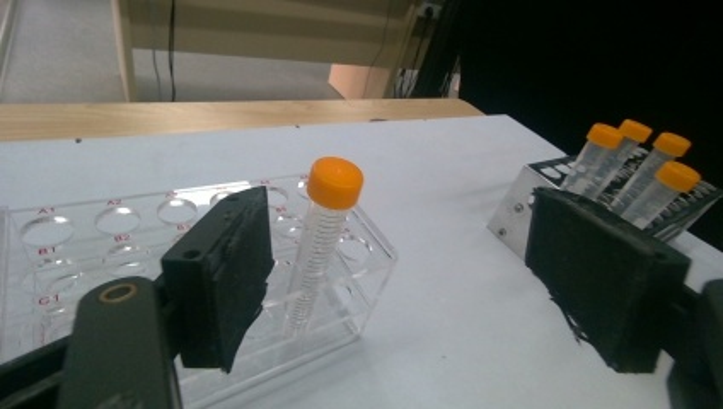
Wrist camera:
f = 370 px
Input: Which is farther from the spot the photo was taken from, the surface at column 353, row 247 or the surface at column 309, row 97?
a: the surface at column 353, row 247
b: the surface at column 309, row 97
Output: b
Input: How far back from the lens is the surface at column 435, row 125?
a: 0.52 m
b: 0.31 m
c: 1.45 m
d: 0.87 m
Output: a
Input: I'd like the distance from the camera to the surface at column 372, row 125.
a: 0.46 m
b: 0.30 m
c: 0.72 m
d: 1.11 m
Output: a
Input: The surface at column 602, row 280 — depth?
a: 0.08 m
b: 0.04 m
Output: a
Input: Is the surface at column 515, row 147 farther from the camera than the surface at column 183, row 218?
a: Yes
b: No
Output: a
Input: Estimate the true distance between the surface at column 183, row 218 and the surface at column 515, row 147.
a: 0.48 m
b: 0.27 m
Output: a
